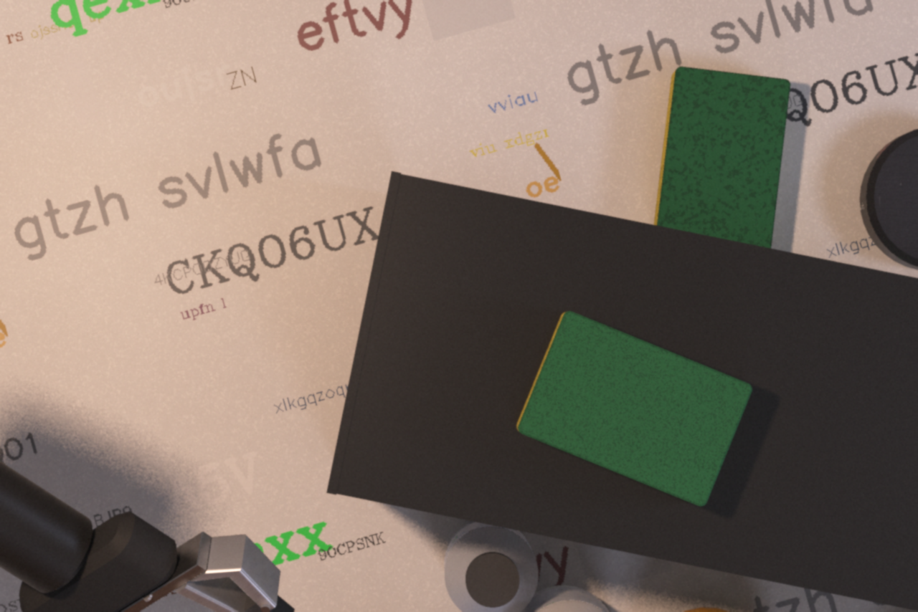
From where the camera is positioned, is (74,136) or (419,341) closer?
(419,341)

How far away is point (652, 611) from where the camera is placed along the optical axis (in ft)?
5.46

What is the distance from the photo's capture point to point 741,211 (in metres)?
1.63

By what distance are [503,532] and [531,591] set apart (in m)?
0.04

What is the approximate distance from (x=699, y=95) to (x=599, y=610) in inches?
12.31

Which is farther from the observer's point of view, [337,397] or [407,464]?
[337,397]

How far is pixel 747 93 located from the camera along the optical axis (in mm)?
1635

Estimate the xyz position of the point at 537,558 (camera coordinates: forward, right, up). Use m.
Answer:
(1.664, 0.047, -0.151)

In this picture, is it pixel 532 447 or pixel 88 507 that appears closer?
pixel 532 447

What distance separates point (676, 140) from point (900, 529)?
306 mm

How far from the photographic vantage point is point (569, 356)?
140.8 cm

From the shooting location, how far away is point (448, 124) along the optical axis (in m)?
1.67

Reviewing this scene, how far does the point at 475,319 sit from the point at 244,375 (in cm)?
26.4

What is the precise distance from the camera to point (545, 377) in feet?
4.62

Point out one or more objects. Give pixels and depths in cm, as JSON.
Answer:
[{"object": "bottle", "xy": [490, 569], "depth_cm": 153.7}]

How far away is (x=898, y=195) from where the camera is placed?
1.63 m

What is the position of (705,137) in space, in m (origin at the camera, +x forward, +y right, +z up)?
(1.635, 0.145, 0.099)

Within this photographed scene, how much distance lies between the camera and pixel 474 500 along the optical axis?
1.44 metres
